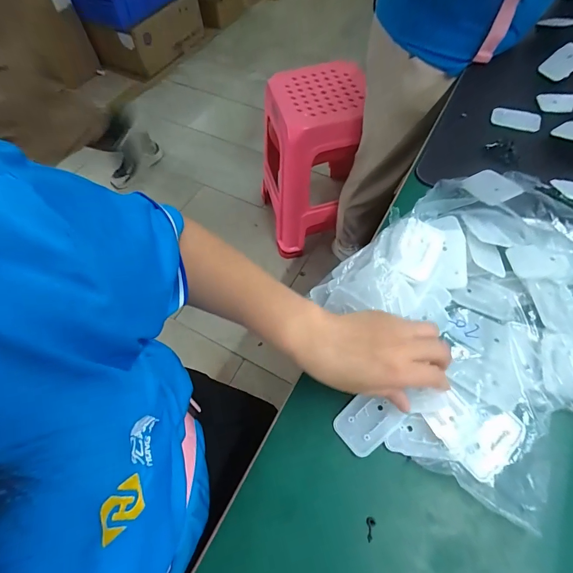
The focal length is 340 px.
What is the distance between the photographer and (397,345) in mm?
269

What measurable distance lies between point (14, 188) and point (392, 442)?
33.1 centimetres

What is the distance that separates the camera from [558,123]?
501 millimetres

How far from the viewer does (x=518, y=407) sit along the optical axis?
1.033ft

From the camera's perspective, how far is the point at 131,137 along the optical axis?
1.42m

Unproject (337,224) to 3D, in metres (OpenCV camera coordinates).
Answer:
(0.170, -0.208, 1.125)

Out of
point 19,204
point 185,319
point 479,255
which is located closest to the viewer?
point 19,204

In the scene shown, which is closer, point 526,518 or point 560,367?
point 526,518

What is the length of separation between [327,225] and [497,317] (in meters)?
0.87

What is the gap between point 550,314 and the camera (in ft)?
1.17

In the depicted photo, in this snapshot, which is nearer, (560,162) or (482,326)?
(482,326)

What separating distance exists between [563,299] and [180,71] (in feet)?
7.51

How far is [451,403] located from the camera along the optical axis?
0.32 metres

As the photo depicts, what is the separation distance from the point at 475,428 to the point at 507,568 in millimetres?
101

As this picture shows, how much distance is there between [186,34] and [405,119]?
1.89 metres

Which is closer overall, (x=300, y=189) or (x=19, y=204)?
(x=19, y=204)

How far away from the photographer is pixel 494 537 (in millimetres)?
271

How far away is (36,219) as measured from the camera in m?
0.15

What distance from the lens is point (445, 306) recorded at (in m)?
0.36

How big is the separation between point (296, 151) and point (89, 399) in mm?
922

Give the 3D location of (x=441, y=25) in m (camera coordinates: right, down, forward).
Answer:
(0.291, -0.490, 0.631)

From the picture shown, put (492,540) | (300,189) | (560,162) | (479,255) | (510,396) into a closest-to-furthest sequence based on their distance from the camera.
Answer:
1. (492,540)
2. (510,396)
3. (479,255)
4. (560,162)
5. (300,189)

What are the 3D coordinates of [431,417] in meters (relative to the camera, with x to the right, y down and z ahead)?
(0.136, 0.123, 0.316)
